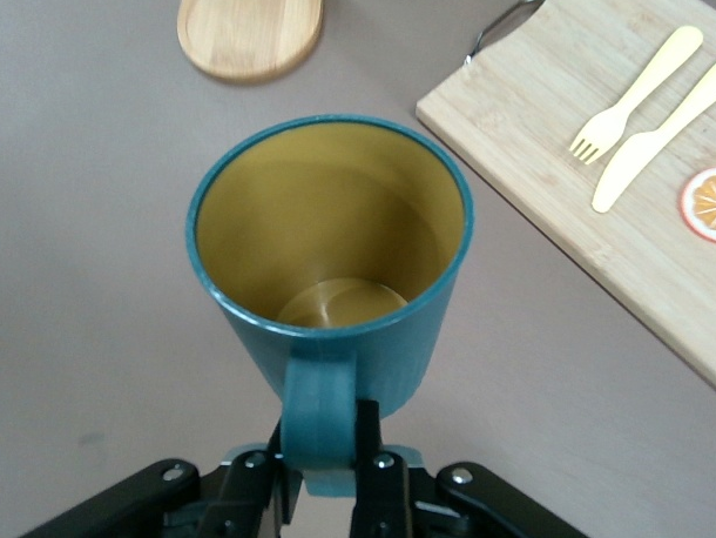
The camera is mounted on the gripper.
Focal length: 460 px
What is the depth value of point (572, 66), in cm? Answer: 37.1 centimetres
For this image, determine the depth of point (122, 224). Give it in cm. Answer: 38.4 centimetres
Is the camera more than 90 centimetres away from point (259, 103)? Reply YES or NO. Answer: NO
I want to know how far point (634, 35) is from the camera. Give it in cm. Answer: 37.4 centimetres
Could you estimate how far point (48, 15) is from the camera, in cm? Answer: 46.1 centimetres
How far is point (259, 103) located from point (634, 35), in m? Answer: 0.321 metres
